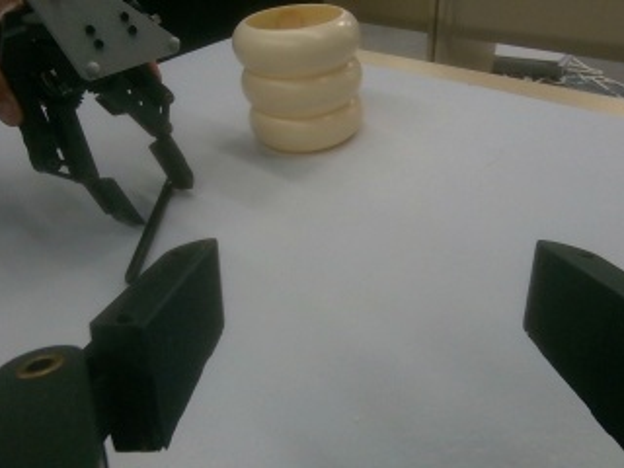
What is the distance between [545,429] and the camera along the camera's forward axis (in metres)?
0.170

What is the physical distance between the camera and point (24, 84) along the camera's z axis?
24.7 centimetres

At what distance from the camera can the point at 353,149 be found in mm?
362

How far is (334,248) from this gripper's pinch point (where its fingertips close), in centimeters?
15.8

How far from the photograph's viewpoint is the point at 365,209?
0.296 metres

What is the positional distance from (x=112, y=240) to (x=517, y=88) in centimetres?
45.2

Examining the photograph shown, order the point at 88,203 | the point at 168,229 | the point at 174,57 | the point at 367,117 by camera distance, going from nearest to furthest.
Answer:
the point at 168,229, the point at 88,203, the point at 367,117, the point at 174,57

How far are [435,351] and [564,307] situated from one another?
0.126 meters

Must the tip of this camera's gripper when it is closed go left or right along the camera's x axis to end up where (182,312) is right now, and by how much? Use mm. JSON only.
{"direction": "left", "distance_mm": 38}

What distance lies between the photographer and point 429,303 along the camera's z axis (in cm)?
22.8

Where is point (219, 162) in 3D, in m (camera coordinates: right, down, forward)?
(-0.078, -0.060, 0.364)

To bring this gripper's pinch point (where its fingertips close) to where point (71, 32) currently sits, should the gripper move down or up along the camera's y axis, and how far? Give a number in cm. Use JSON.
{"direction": "up", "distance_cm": 10.9}

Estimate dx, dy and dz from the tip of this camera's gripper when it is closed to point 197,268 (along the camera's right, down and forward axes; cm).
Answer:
(-3.7, 0.0, -2.6)

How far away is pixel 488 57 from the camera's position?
5.105ft

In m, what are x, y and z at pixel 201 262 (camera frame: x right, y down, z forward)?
(-0.022, 0.006, 0.088)

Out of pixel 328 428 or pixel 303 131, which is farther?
pixel 303 131

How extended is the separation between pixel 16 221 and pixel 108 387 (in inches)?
12.55

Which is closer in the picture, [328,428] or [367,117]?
[328,428]

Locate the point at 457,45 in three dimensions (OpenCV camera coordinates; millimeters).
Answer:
(506, -654, 1440)

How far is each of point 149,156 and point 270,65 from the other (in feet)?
0.468

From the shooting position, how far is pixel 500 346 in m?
0.203

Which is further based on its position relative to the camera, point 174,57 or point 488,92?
point 174,57

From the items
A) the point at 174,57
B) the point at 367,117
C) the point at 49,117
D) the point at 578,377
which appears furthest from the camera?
the point at 174,57

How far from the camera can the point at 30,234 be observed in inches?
12.23

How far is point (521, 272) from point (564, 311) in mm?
165

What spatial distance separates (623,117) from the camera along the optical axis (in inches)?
14.25

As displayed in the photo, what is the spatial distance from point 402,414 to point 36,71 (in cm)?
26.9
